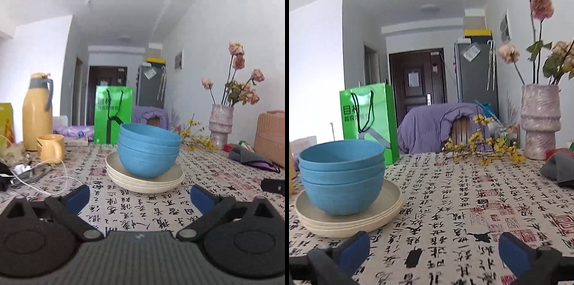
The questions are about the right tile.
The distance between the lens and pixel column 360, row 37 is 131.4 in.
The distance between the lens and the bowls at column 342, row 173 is 11.9 in.
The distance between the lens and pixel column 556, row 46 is 26.7 in.
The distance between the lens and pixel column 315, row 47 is 108.0 in.
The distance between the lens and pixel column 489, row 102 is 125.0 in.
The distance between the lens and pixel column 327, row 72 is 110.1 in.
